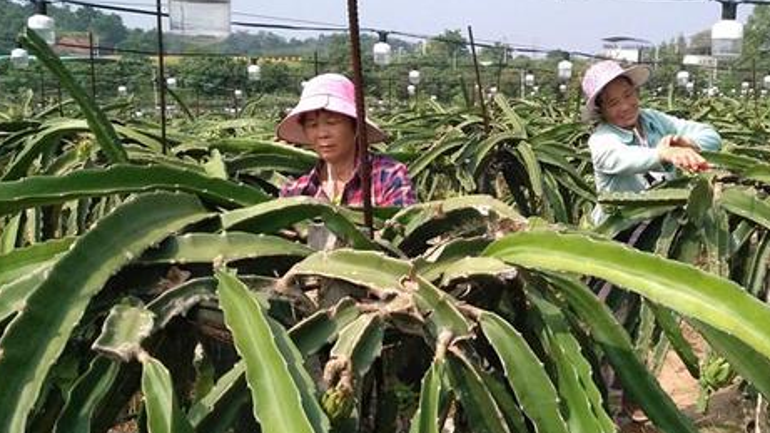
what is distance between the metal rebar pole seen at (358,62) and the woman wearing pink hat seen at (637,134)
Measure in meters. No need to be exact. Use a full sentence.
The estimated distance from the woman wearing pink hat seen at (637,134) to the metal rebar pole seen at (358,62) is 2.23 meters.

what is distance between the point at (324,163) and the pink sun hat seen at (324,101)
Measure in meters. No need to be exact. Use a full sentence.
The estimated distance from the pink sun hat seen at (324,101) to the point at (324,163) is 0.26 meters.

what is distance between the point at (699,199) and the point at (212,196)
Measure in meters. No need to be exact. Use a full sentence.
The estimated distance from the point at (212,196) to the point at (699,199) is 1.55 meters.

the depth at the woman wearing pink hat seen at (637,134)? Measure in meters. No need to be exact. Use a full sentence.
The woman wearing pink hat seen at (637,134) is at a depth of 4.52 meters.

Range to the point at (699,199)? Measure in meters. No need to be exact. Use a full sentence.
The range from the camera to the point at (699,199) is 3.27 meters.

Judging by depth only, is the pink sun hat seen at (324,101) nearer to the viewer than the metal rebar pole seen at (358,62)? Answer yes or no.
No.

